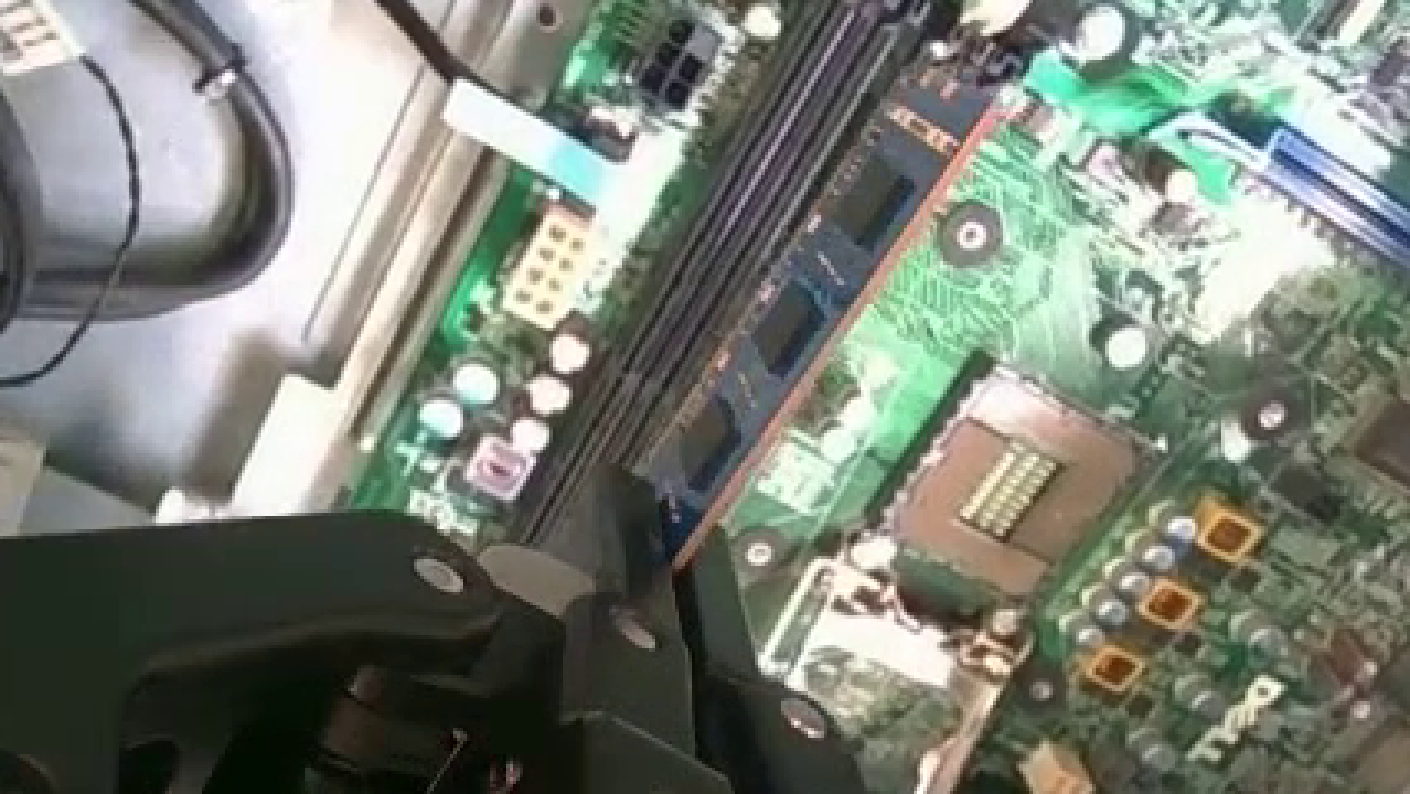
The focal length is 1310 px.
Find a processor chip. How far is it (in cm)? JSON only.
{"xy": [1017, 481], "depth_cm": 26.7}
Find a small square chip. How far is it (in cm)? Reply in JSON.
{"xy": [1401, 438], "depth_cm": 26.4}
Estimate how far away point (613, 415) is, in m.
0.25
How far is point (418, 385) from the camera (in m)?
0.25
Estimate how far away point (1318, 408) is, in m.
0.26
